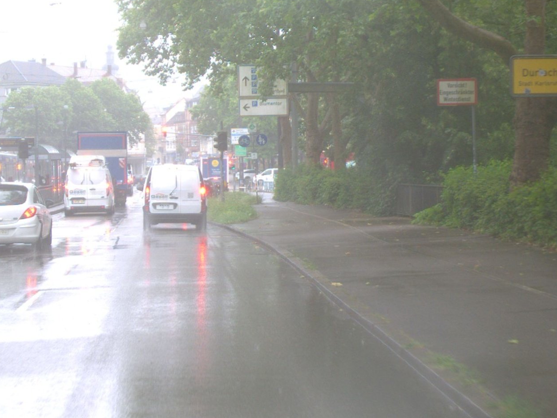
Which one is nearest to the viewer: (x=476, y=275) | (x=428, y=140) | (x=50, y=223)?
(x=476, y=275)

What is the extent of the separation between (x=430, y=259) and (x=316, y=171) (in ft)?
151

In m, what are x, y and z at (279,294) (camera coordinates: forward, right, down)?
(56.83, 0.02, 3.16)

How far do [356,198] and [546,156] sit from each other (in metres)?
22.9

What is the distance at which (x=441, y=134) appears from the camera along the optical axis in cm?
4398

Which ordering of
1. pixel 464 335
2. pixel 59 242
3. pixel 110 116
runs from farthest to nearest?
pixel 110 116
pixel 59 242
pixel 464 335

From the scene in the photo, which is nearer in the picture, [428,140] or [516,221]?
[516,221]

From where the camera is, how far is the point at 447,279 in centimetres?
2033

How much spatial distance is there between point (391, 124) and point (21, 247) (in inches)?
669

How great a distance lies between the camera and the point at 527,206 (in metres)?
29.3

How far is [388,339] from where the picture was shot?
46.5 ft

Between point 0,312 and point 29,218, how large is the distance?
1963mm

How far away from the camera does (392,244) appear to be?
25.2 metres

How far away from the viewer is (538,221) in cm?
2866

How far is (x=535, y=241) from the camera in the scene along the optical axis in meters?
28.5

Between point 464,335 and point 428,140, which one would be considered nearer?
point 464,335

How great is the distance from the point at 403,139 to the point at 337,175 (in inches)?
736

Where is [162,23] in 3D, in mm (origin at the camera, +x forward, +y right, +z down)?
(76354, -5844, -9231)

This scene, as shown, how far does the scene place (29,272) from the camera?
30.4m

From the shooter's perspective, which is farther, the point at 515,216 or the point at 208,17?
the point at 208,17

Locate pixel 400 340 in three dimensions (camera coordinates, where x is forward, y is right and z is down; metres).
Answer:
(13.79, 1.10, 1.17)

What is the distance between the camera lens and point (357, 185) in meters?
53.6

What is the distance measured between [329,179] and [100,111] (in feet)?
56.7
